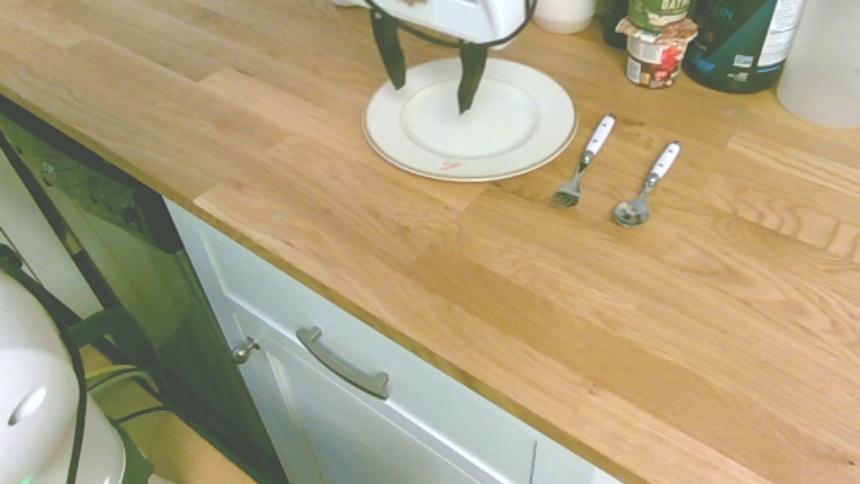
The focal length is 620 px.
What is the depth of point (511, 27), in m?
0.539
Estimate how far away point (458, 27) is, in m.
0.561
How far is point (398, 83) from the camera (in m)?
0.671
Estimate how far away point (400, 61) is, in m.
0.659
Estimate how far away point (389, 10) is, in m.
0.600
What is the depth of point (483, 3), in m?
0.530
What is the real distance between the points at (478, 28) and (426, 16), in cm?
5.7
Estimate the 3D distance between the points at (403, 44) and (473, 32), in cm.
12.4
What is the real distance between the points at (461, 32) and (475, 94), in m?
0.089
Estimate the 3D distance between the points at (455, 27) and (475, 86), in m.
0.080
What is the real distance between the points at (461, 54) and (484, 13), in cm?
6.4
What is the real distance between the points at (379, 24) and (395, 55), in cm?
3.7
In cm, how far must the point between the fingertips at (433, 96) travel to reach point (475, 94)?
5.3
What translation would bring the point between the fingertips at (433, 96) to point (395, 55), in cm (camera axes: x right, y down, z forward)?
-3.8, -4.1, -1.5
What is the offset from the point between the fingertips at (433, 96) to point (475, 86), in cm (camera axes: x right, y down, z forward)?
4.6, -0.6, -3.8
